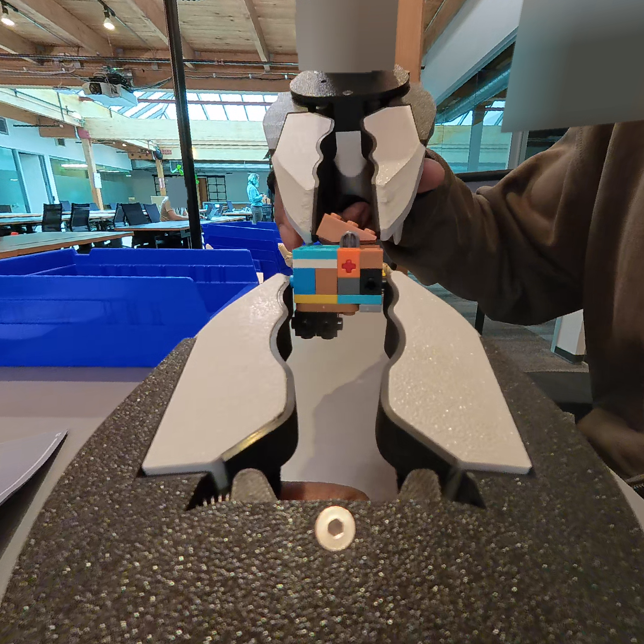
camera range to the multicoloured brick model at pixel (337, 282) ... 118 millimetres
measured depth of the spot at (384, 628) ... 43 millimetres
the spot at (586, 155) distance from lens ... 278 millimetres
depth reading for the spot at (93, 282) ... 331 millimetres
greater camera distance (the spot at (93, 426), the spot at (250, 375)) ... The spot at (93, 426)
